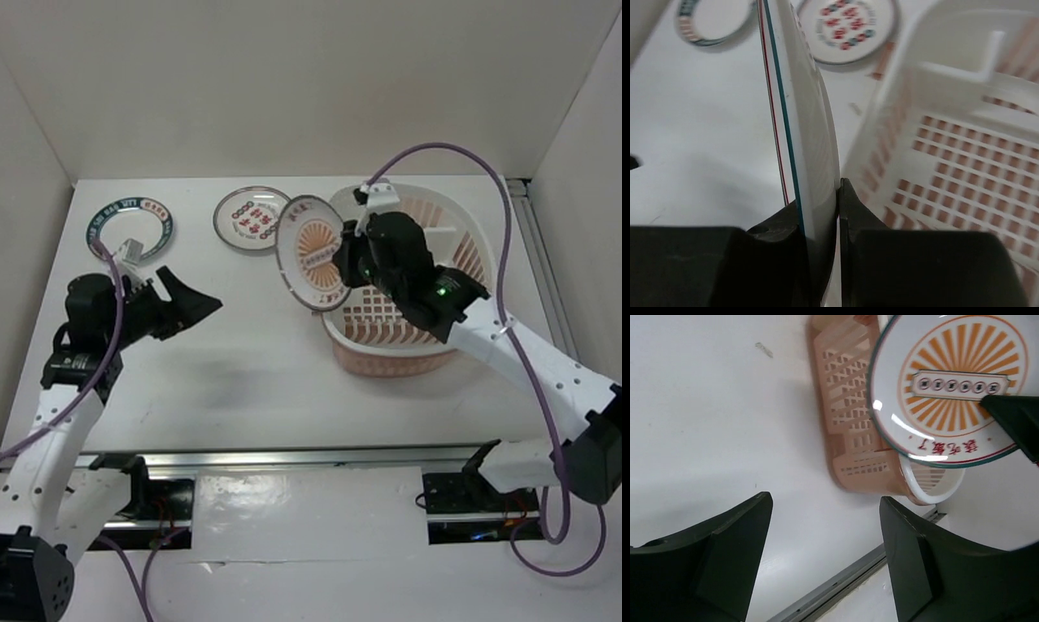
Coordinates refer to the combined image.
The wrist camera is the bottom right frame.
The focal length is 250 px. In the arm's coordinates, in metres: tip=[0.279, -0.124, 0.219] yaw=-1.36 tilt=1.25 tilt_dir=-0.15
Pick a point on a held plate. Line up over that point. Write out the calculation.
Held plate: pixel (949, 379)
Spot straight below the gripper: (697, 510)
Offset right in the picture ≈ 0.133 m
Offset up in the picture ≈ 0.125 m
Picture right, in the arm's axes = (cos(yaw), sin(yaw)) = (cos(-1.36), sin(-1.36)) = (0.209, -0.978)
Picture up, in the arm's axes = (-sin(yaw), cos(yaw)) = (0.978, 0.209)
Move = offset right * picture right + offset up * picture up = 0.133 * (0.209, -0.978) + 0.125 * (0.978, 0.209) = (0.150, -0.104) m
New position = tip + move = (0.279, -0.124) + (0.150, -0.104) = (0.429, -0.228) m
Length of the move = sqrt(0.150^2 + (-0.104)^2) = 0.183 m
Lined up before the move (within 0.02 m)? 0.183 >= 0.02, so no
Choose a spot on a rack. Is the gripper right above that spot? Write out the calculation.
Rack: pixel (847, 430)
Spot straight below the gripper: (697, 510)
Offset right in the picture ≈ 0.184 m
Offset up in the picture ≈ 0.131 m
Picture right, in the arm's axes = (cos(yaw), sin(yaw)) = (cos(-1.36), sin(-1.36)) = (0.209, -0.978)
Picture up, in the arm's axes = (-sin(yaw), cos(yaw)) = (0.978, 0.209)
Move = offset right * picture right + offset up * picture up = 0.184 * (0.209, -0.978) + 0.131 * (0.978, 0.209) = (0.167, -0.153) m
New position = tip + move = (0.279, -0.124) + (0.167, -0.153) = (0.446, -0.277) m
Length of the move = sqrt(0.167^2 + (-0.153)^2) = 0.226 m
Lined up (within 0.02 m)? 0.226 >= 0.02, so no
